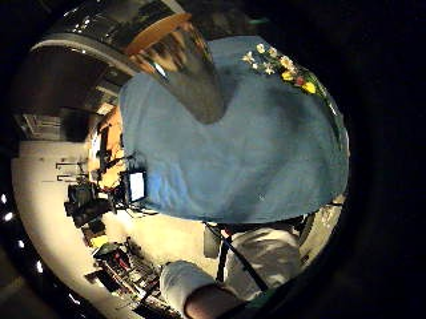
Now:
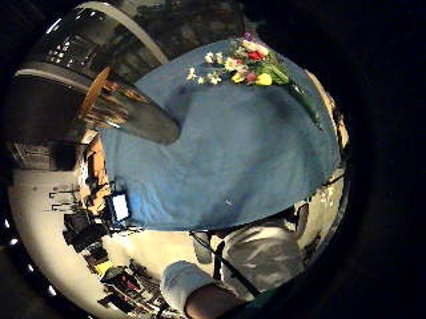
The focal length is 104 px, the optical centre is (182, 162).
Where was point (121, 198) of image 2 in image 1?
[139, 176]
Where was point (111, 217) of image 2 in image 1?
[124, 195]
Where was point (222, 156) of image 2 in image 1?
[266, 148]
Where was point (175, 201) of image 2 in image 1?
[203, 188]
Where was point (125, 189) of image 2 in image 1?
[145, 167]
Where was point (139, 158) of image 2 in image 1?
[167, 135]
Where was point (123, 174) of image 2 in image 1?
[143, 150]
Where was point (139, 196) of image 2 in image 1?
[160, 176]
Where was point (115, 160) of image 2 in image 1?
[136, 133]
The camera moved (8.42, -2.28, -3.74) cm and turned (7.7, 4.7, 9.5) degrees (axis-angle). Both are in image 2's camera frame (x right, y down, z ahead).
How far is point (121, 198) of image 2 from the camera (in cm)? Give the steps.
Match in image 1: (139, 176)
Lens distortion: too large to triangulate
Estimated depth ≈ 41.7 cm
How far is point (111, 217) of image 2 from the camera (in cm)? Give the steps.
Match in image 1: (124, 195)
Lens distortion: too large to triangulate
Estimated depth ≈ 35.5 cm
